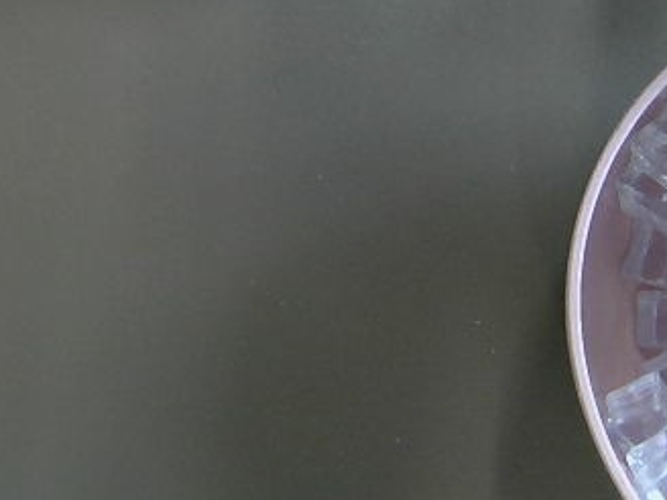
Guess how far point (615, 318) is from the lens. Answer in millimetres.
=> roughly 348 millimetres
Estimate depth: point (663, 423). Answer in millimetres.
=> roughly 305 millimetres
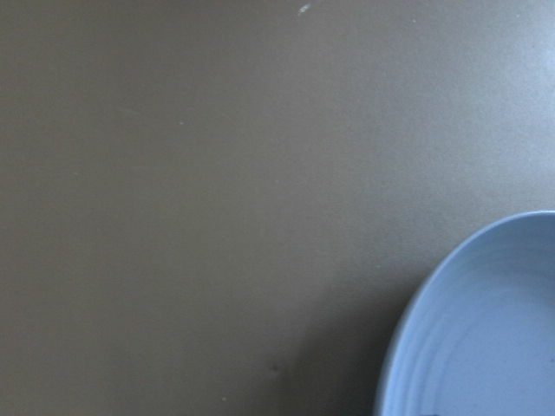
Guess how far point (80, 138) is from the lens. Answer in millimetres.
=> roughly 181 millimetres
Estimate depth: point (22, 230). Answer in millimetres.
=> roughly 166 millimetres
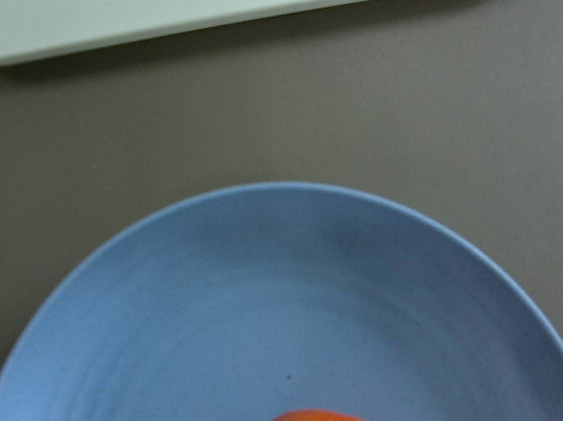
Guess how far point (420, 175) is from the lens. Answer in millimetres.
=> roughly 211 millimetres
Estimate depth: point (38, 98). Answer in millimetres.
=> roughly 225 millimetres
